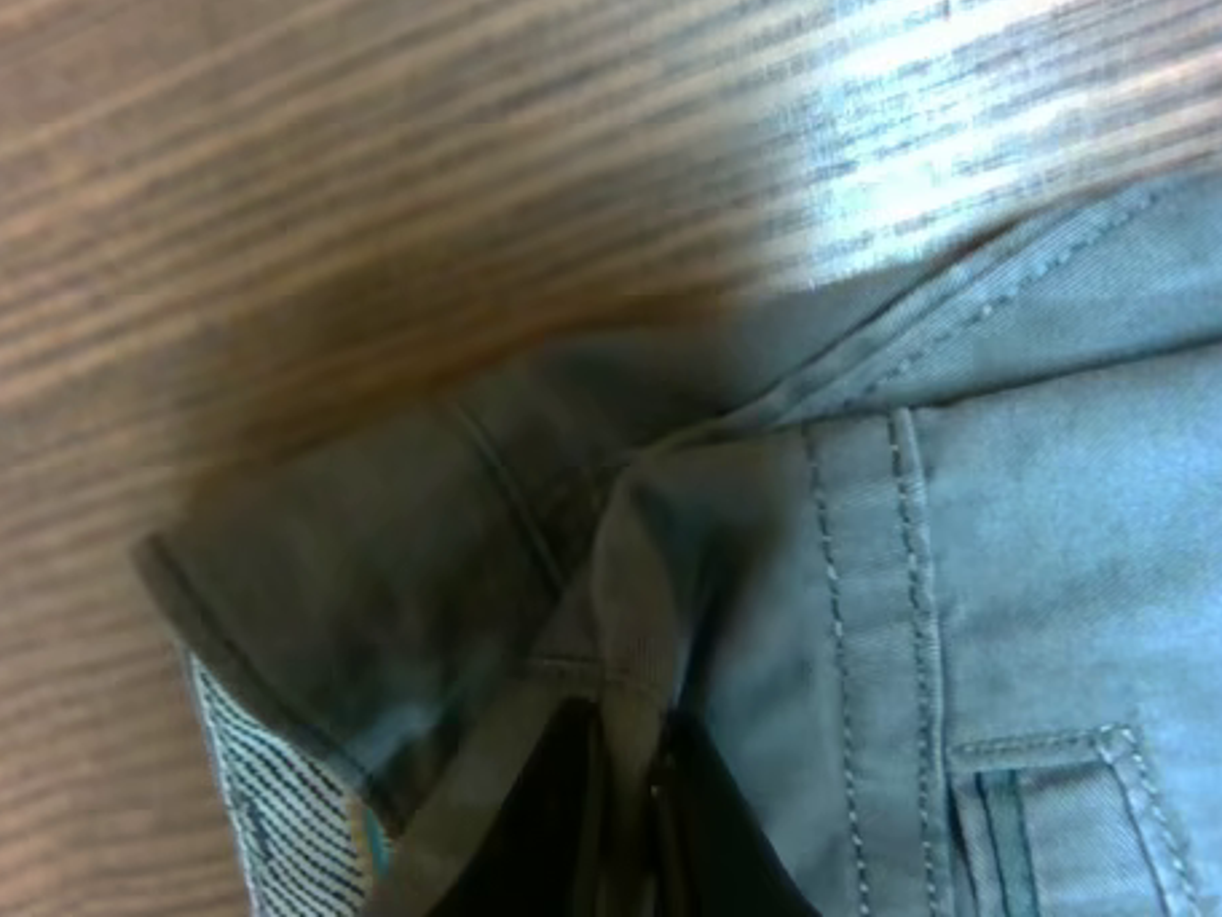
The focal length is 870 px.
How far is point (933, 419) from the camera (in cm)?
10.4
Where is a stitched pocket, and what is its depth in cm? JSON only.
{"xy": [1067, 835], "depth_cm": 11.0}
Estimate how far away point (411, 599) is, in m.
0.111
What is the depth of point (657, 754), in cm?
8.0
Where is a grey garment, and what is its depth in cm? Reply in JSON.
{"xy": [1019, 518], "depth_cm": 10.3}
